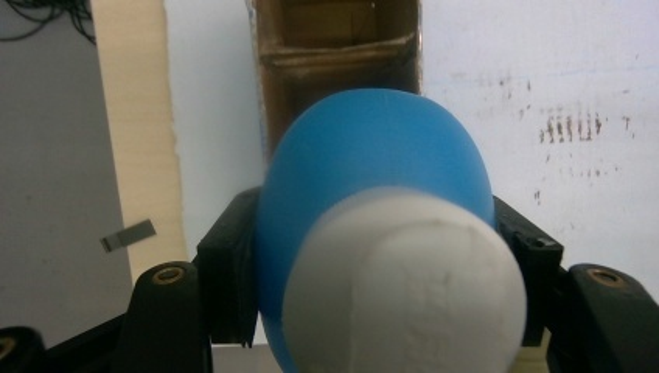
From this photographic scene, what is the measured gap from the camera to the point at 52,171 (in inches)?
41.80

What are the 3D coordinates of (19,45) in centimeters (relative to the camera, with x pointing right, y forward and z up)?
(-94.9, 102.7, 43.2)

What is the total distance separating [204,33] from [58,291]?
3.869 ft

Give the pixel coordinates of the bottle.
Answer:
(373, 170)

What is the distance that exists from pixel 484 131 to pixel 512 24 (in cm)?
12.1

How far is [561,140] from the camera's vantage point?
0.388m

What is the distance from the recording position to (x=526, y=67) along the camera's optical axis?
37.7 centimetres

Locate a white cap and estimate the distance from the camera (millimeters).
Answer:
[403,286], 52 millimeters

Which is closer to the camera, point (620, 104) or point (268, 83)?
point (268, 83)

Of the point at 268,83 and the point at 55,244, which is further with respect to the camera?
the point at 55,244

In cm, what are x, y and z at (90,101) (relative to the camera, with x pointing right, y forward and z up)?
(-74.3, 104.0, 26.5)

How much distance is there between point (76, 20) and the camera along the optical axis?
3.343 ft

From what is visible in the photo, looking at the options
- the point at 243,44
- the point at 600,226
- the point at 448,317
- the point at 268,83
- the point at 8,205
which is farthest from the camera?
the point at 8,205

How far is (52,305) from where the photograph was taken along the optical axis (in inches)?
43.99

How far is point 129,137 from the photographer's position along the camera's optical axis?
1.309 feet

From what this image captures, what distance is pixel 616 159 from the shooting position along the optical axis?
0.392 metres

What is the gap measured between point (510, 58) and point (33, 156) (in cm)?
132.8

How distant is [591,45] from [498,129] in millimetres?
137

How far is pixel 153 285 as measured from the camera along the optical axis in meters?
0.066
